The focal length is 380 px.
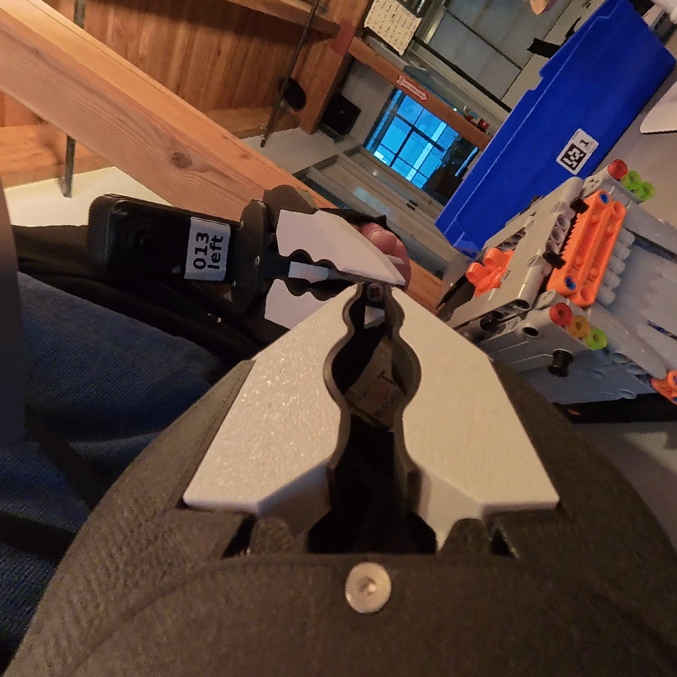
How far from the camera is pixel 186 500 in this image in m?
0.068

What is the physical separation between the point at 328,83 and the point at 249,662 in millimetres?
5786

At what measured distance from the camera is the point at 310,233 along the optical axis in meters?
0.190

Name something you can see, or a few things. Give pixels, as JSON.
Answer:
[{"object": "small dark pin", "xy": [374, 292]}]

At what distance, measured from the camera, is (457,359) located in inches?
3.66

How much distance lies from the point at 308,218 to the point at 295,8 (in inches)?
178.69

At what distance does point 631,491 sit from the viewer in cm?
6.2

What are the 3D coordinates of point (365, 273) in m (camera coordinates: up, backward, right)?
(0.028, -0.157, 0.013)

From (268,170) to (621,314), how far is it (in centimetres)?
93.3

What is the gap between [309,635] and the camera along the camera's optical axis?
4.7 cm

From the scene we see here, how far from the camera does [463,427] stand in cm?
7.5

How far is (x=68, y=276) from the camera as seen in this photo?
0.324 metres

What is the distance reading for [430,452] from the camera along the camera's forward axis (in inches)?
2.81

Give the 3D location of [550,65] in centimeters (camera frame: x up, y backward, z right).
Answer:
(39.8, -50.9, 31.2)

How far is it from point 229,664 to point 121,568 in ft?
0.076
